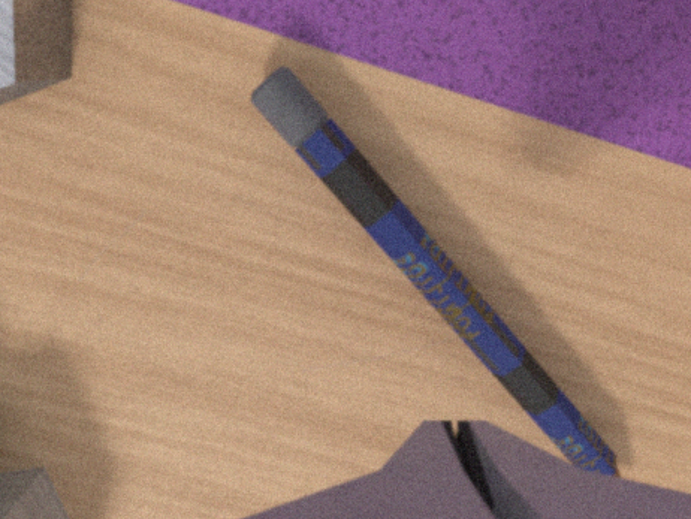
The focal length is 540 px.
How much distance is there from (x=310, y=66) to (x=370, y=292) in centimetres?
5.5

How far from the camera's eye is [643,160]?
120 millimetres

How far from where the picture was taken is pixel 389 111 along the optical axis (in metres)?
0.120

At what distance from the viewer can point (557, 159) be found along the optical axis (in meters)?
0.121

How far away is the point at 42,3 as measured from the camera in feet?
0.345

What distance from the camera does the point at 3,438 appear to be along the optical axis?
0.158 metres

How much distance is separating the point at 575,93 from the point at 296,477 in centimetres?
12.6

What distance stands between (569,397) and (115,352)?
0.401ft

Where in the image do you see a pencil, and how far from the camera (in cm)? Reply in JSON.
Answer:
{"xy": [427, 266], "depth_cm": 12.2}

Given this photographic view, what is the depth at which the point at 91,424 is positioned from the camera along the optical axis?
15.5 centimetres

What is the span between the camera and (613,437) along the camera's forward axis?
0.485ft

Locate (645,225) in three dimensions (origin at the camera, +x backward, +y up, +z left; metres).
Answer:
(-0.126, 0.008, -0.071)

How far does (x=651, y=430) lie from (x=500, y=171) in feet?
0.282

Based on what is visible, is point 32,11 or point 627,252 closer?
point 32,11

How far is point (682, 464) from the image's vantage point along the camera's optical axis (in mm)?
150

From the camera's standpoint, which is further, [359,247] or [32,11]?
[359,247]

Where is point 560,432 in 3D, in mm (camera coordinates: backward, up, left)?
(-136, -44, -55)
